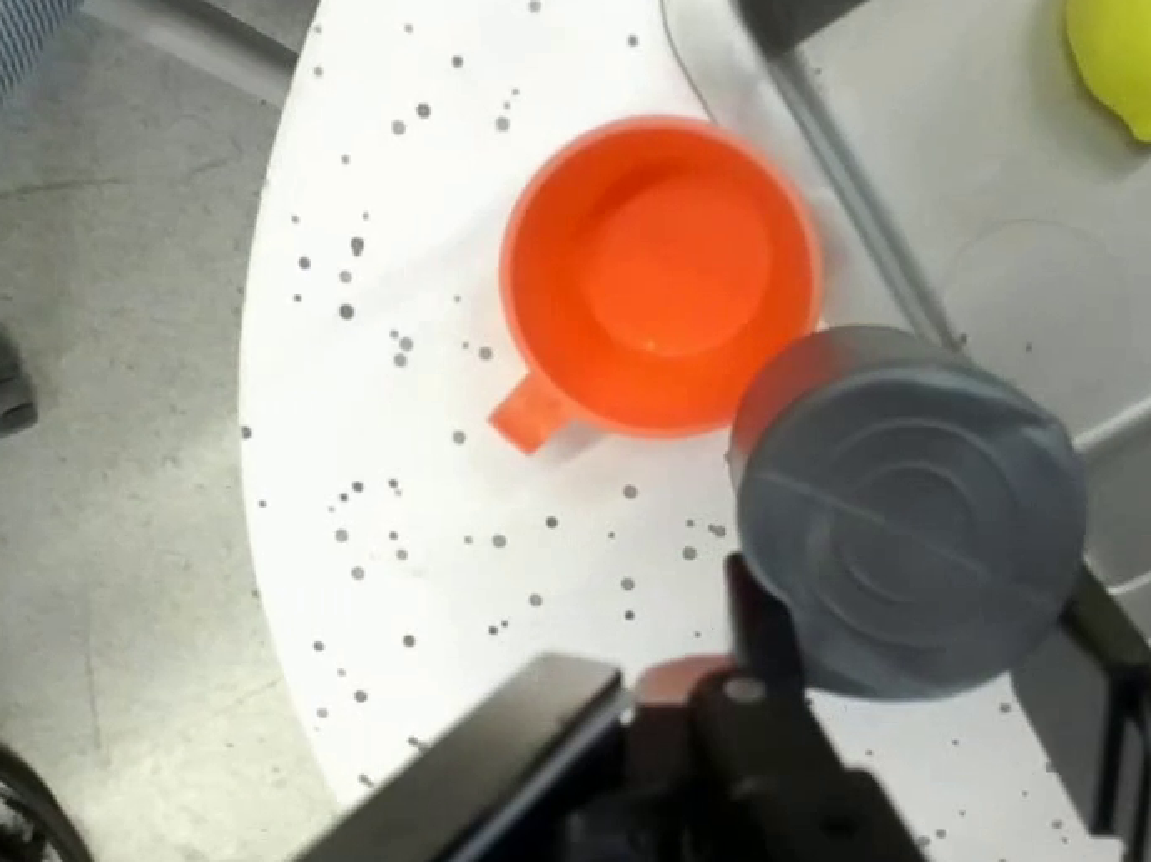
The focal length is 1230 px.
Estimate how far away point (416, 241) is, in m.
0.261
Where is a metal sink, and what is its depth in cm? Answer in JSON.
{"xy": [1063, 226], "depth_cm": 31.5}
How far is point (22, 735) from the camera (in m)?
0.934
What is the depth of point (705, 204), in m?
0.248
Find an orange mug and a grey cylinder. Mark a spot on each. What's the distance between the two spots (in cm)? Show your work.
Orange mug: at (665, 276), depth ≈ 25.2 cm
Grey cylinder: at (912, 518), depth ≈ 14.3 cm
Offset in the image plane ≈ 5.8 cm
Depth offset = 25.2 − 14.3 = 10.9 cm
Total distance = √(offset in the image plane² + depth offset²) = √(5.8² + 10.9²) = 12.3 cm
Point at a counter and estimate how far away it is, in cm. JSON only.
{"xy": [430, 446], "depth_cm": 27.3}
